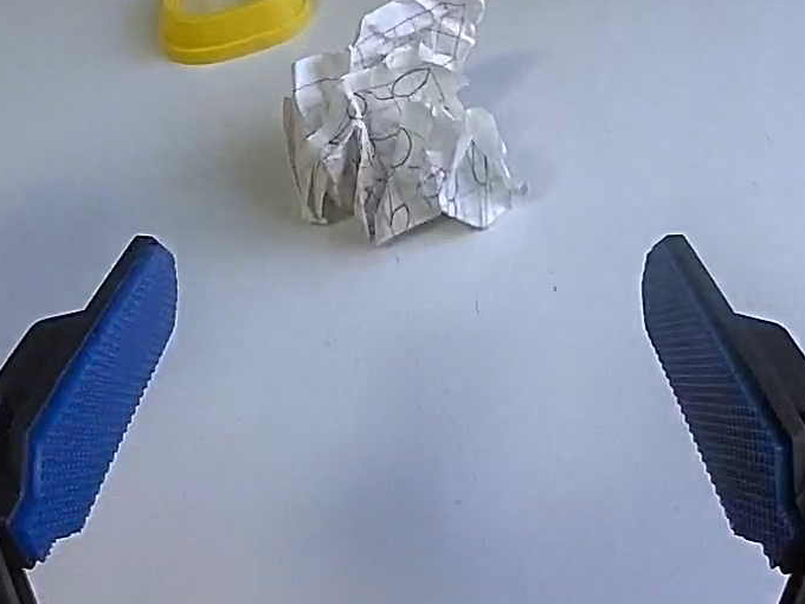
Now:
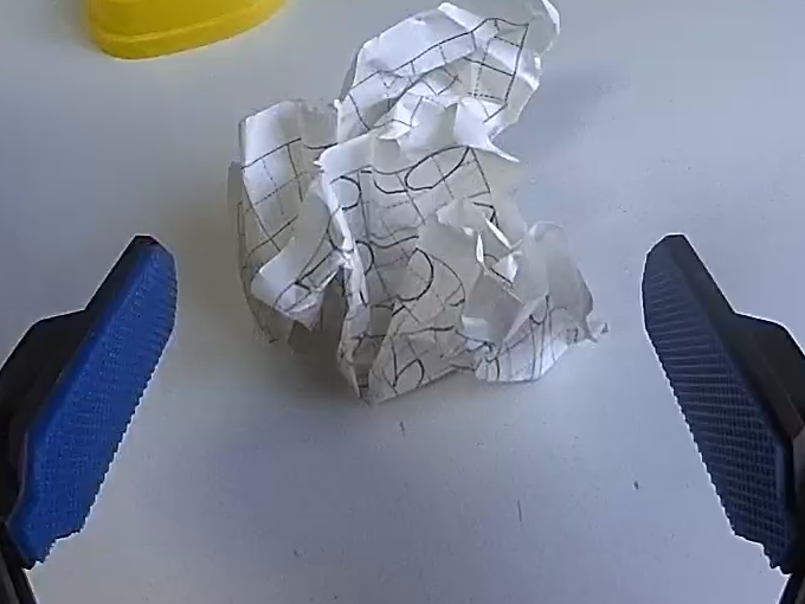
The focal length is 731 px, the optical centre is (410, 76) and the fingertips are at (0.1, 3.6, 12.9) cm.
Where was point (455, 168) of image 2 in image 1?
[422, 84]
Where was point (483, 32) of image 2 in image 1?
[438, 11]
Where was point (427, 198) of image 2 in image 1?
[408, 97]
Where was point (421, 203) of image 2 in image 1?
[404, 99]
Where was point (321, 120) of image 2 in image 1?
[341, 61]
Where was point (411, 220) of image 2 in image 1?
[398, 109]
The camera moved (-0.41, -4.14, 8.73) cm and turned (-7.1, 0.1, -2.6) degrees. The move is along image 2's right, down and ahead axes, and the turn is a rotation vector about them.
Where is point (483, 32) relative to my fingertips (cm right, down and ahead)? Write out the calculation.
In image 1: (438, 11)
Lens distortion: small
Corrected for the turn = (438, 11) rotated by (7.1, -0.1, 2.6) degrees = (442, -80)
Disparity in y = -80 - 32 = -112 px
Pixels from centre = -80 - 76 = -156 px
Depth = (focal length · move down - pixels from centre · move ahead) / disparity = (731 · (-4.14) - (-156) · 8.73) / (-112) = (-3026.34 - (-1361.88)) / (-112) = -1664.46 / (-112) = 14.9 cm
Right of the camera = (x - centre x) · depth / focal length = (483 - 410) · 14.9 / 731 = 1.5 cm
Down from the camera = (y - centre y) · depth / focal length = (32 - 76) · 14.9 / 731 = -0.9 cm
From the fingertips = (right, down, depth) - fingertips = (1.5, -0.9, 14.9) - (0.1, 3.6, 12.9) = (1.4, -4.5, 2.0) cm
Between the fingers? no
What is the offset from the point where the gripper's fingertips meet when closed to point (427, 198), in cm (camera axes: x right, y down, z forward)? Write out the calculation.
In image 1: (408, 97)
Lens distortion: small
Corrected for the turn = (408, 97) rotated by (7.1, -0.1, 2.6) degrees = (408, 6)
Disparity in y = 6 - 198 = -192 px
Pixels from centre = 6 - 76 = -70 px
Depth = (focal length · move down - pixels from centre · move ahead) / disparity = (731 · (-4.14) - (-70) · 8.73) / (-192) = (-3026.34 - (-611.1)) / (-192) = -2415.24 / (-192) = 12.6 cm
Right of the camera = (x - centre x) · depth / focal length = (427 - 410) · 12.6 / 731 = 0.3 cm
Down from the camera = (y - centre y) · depth / focal length = (198 - 76) · 12.6 / 731 = 2.1 cm
From the fingertips = (right, down, depth) - fingertips = (0.3, 2.1, 12.6) - (0.1, 3.6, 12.9) = (0.2, -1.5, -0.3) cm
Between the fingers? maybe
